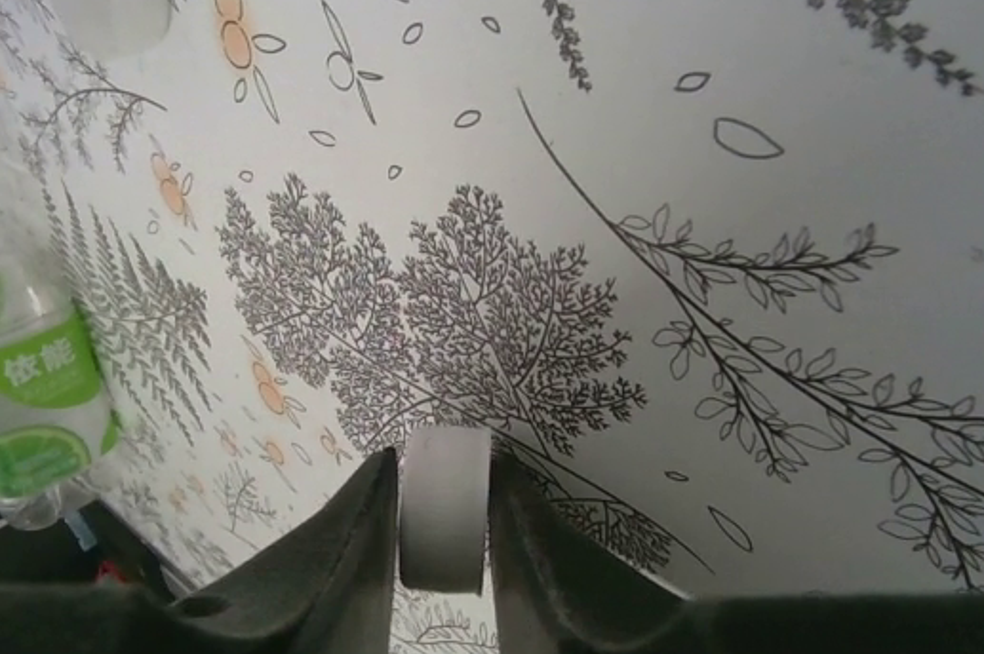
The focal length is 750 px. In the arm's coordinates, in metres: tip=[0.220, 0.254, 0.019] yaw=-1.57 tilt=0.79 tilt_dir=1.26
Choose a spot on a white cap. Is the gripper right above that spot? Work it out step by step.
White cap: at (446, 535)
Where the gripper would land: (473, 450)
Error right in the picture ≈ 0.013 m (as if seen from straight overhead; perspective puts the point's pixel left of the landing spot)
Error up in the picture ≈ 0.002 m
Picture right, in the arm's axes = (cos(yaw), sin(yaw)) = (cos(-1.57), sin(-1.57)) = (0.001, -1.000)
Picture up, in the arm's axes = (-sin(yaw), cos(yaw)) = (1.000, 0.001)
Move = error right · picture right + error up · picture up = 0.013 · (0.001, -1.000) + 0.002 · (1.000, 0.001) = (0.002, -0.013) m
New position = tip + move = (0.220, 0.254) + (0.002, -0.013) = (0.222, 0.241) m
Length of the move = √(0.002² + (-0.013)²) = 0.013 m
Lined up (within 0.02 m)? 0.013 < 0.02, so yes
